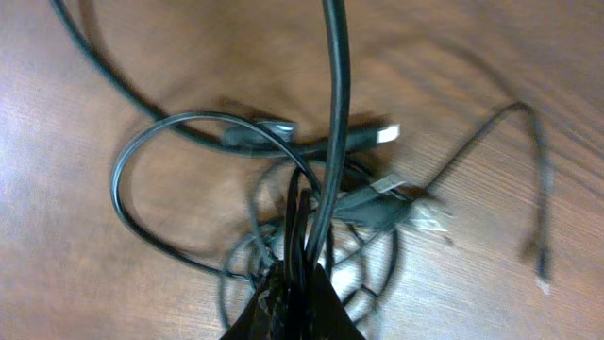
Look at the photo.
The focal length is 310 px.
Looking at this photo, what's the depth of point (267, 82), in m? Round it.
I'd say 0.14 m.
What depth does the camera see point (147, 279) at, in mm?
The camera is 167 mm from point (147, 279).
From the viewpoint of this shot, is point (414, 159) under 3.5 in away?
No
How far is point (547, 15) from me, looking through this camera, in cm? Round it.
Looks like 15 cm.
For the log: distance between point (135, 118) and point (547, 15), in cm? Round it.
Roughly 21 cm in a straight line.
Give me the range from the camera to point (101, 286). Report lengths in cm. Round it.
About 16 cm from the camera.
